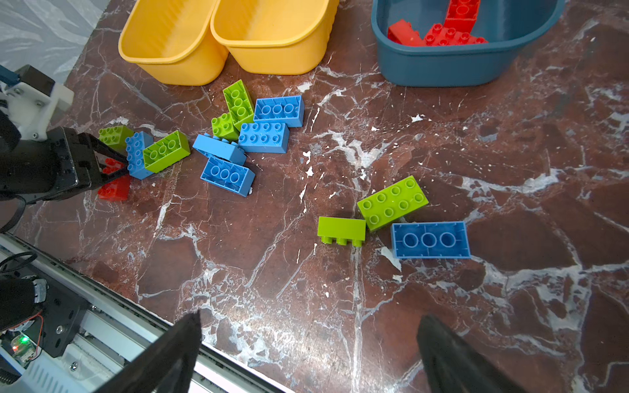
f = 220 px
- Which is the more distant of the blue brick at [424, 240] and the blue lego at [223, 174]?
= blue lego
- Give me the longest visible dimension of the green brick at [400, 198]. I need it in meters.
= 0.063
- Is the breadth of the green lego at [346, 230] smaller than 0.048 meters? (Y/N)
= Y
